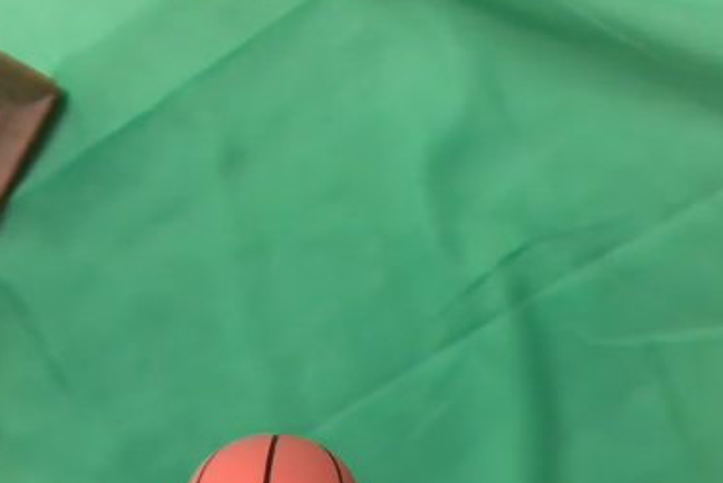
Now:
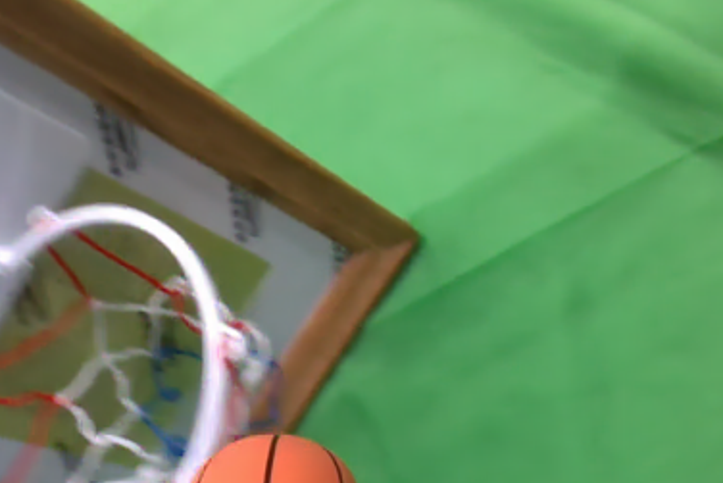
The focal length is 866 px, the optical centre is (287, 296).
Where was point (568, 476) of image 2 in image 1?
[233, 344]
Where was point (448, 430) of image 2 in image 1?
[109, 307]
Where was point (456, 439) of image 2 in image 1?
[118, 317]
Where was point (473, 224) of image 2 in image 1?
[120, 74]
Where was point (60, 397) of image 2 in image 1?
out of view
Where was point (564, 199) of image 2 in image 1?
[212, 40]
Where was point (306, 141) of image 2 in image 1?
out of view
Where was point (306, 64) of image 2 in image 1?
out of view
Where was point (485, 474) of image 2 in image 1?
[150, 351]
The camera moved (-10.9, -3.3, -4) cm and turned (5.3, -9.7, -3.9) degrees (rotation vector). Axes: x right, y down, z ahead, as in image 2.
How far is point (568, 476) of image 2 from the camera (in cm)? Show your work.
In image 1: (233, 344)
Lens distortion: small
With the camera's turn undone = (233, 344) rotated by (-5.3, 9.7, 3.9) degrees = (374, 427)
Parallax in x = 374 - 568 = -194 px
Pixels from centre = 374 - 287 = 87 px
Depth = (focal length * move right - pixels from centre * move ahead) / parallax = (866 * (-10.9) - 87 * (-4)) / (-194) = (-9439.4 - (-348)) / (-194) = -9091.4 / (-194) = 46.9 cm
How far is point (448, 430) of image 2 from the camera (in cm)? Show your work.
In image 1: (109, 307)
Lens distortion: small
With the camera's turn undone = (109, 307) rotated by (-5.3, 9.7, 3.9) degrees = (255, 380)
Parallax in x = 255 - 448 = -193 px
Pixels from centre = 255 - 287 = -32 px
Depth = (focal length * move right - pixels from centre * move ahead) / parallax = (866 * (-10.9) - (-32) * (-4)) / (-193) = (-9439.4 - 128) / (-193) = -9567.4 / (-193) = 49.6 cm
